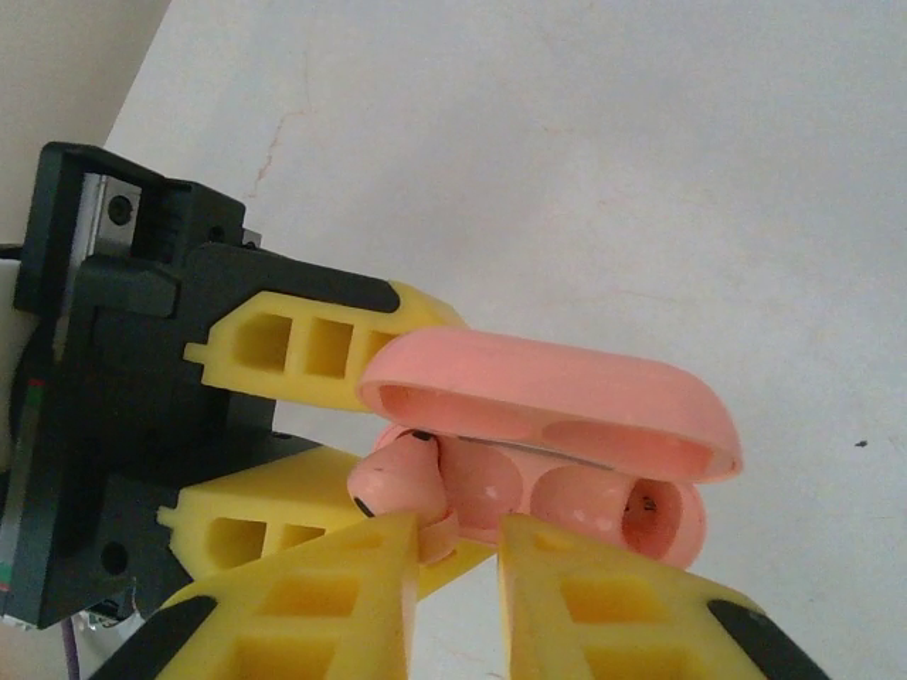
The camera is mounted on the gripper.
Q1. If the image were rotated a full 360 degrees, which side would the lid be on, right or left?
A1. right

Q2. If the camera swivels sideways, in which direction, left or right, does the lid get centred before it is lost?
A2. right

